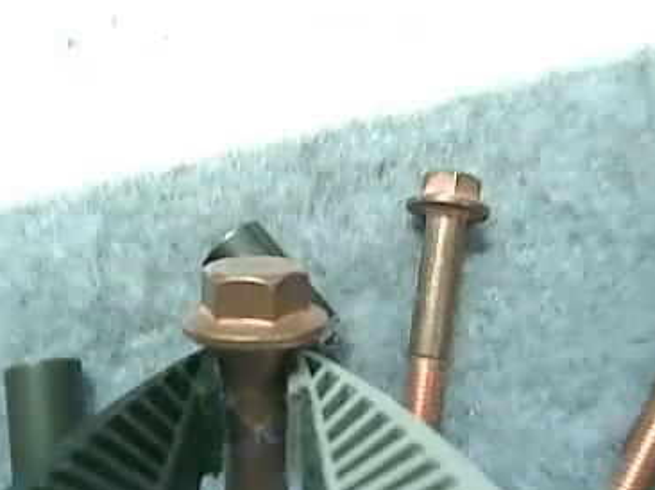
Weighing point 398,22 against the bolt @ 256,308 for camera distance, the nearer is the bolt @ 256,308.
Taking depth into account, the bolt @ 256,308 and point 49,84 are 0.132 meters apart.
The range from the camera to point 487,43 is 0.225 meters.
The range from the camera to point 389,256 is 0.209 meters.
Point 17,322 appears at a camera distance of 0.199 meters.
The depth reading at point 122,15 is 0.221 meters.
